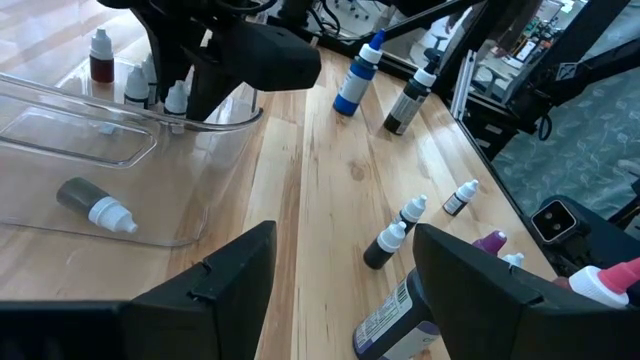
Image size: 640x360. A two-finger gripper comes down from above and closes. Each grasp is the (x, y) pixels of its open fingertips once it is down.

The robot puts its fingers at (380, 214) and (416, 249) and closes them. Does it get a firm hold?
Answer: Yes

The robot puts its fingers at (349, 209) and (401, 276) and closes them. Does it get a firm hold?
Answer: No

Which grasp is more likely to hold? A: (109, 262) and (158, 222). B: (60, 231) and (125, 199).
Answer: B

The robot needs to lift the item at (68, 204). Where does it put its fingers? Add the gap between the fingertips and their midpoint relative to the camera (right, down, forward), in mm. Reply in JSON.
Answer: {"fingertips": [[69, 236], [125, 200]], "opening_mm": 39, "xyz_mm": [-140, 21, 202]}

